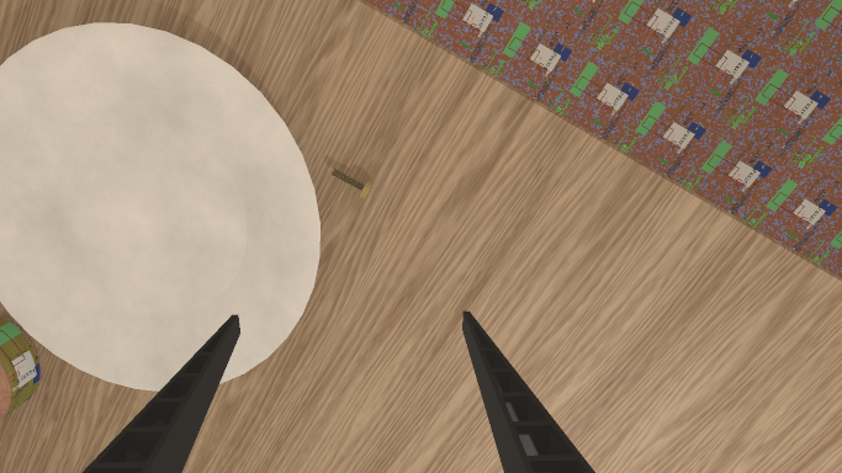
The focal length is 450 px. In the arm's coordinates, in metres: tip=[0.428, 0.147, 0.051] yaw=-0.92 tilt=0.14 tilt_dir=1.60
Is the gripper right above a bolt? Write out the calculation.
Bolt: at (354, 182)
Where the gripper would land: (380, 230)
Gap right in the image ≈ -0.015 m
Gap up in the image ≈ 0.033 m
Image right, in the arm's axes = (cos(yaw), sin(yaw)) = (cos(-0.92), sin(-0.92)) = (0.606, -0.796)
Image up, in the arm's axes = (-sin(yaw), cos(yaw)) = (0.796, 0.606)
Move = gap right × image right + gap up × image up = -0.015 × (0.606, -0.796) + 0.033 × (0.796, 0.606) = (0.017, 0.032) m
Goal = tip + move = (0.428, 0.147) + (0.017, 0.032) = (0.445, 0.179) m
Distance to move = √(0.017² + 0.032²) = 0.036 m
Lined up (within 0.02 m)? 0.036 ≥ 0.02, so no
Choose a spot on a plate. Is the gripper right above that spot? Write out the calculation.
Plate: at (137, 203)
Where the gripper would land: (380, 230)
Gap right in the image ≈ -0.164 m
Gap up in the image ≈ 0.017 m
Image right, in the arm's axes = (cos(yaw), sin(yaw)) = (cos(-0.92), sin(-0.92)) = (0.606, -0.796)
Image up, in the arm's axes = (-sin(yaw), cos(yaw)) = (0.796, 0.606)
Move = gap right × image right + gap up × image up = -0.164 × (0.606, -0.796) + 0.017 × (0.796, 0.606) = (-0.086, 0.141) m
Goal = tip + move = (0.428, 0.147) + (-0.086, 0.141) = (0.342, 0.288) m
Distance to move = √((-0.086)² + 0.141²) = 0.165 m
Lined up (within 0.02 m)? 0.165 ≥ 0.02, so no
